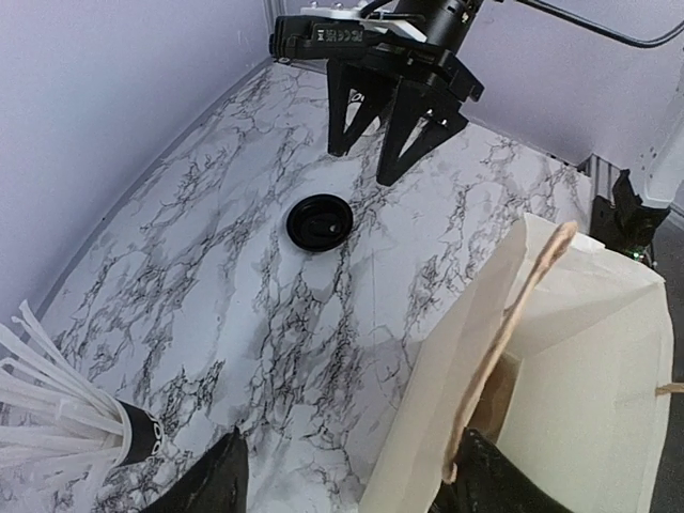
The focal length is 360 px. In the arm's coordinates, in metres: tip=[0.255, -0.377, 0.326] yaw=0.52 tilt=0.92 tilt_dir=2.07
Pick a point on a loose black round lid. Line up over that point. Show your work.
Loose black round lid: pixel (319, 222)
Where the gripper would land: (348, 445)
Gap right in the image: about -0.037 m
Gap up in the image: about 0.289 m
Image right, in the arm's axes = (cos(yaw), sin(yaw)) = (cos(0.52), sin(0.52)) = (0.868, 0.497)
Image up, in the arm's axes = (-sin(yaw), cos(yaw)) = (-0.497, 0.868)
Move = gap right * image right + gap up * image up = -0.037 * (0.868, 0.497) + 0.289 * (-0.497, 0.868) = (-0.176, 0.232) m
Target = tip + move = (0.255, -0.377) + (-0.176, 0.232) = (0.079, -0.145) m
Length of the move = sqrt((-0.176)^2 + 0.232^2) = 0.291 m
Lined up already (within 0.02 m)? 0.291 >= 0.02, so no
